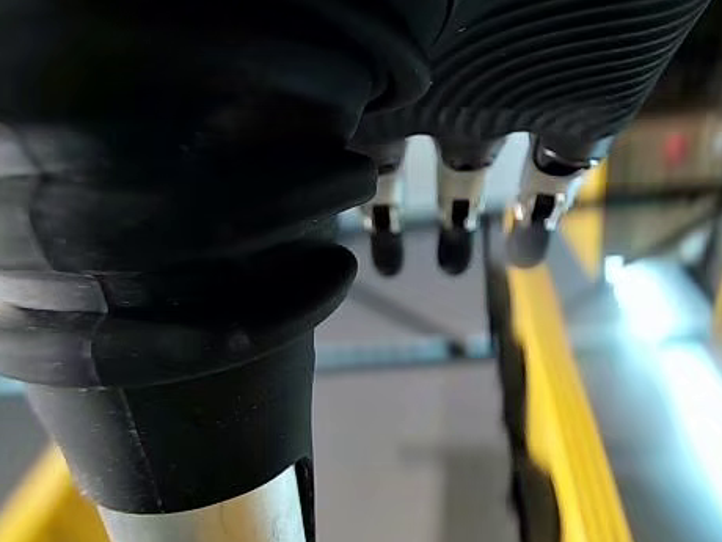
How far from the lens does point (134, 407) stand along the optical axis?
7.1cm

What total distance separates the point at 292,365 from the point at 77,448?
0.036 m

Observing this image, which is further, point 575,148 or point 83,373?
point 575,148

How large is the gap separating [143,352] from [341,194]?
3.5cm

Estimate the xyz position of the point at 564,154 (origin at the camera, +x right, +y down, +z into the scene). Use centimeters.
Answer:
(5.3, -3.0, 12.4)

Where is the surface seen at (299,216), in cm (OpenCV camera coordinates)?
(-0.8, -0.7, 6.6)

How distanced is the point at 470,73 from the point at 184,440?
0.270 feet

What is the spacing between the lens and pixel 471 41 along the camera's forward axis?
8.6cm

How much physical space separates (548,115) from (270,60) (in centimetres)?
6.7

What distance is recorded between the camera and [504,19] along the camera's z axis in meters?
0.081

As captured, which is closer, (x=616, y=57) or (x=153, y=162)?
(x=153, y=162)

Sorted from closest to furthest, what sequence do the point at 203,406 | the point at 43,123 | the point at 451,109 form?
1. the point at 43,123
2. the point at 203,406
3. the point at 451,109

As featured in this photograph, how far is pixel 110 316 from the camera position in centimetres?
6.2

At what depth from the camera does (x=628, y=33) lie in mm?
86

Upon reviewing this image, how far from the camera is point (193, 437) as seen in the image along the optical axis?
7.6cm

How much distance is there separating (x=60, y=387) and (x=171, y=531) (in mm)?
31

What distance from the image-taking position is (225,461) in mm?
79

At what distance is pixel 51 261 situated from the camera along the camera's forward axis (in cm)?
5.5

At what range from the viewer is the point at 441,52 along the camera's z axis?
8.8cm

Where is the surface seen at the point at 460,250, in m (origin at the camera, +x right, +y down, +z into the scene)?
(0.037, -0.007, 0.177)

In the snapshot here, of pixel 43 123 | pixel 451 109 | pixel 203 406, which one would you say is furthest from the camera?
pixel 451 109

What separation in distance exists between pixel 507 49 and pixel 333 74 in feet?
0.122

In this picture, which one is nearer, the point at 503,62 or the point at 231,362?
the point at 231,362
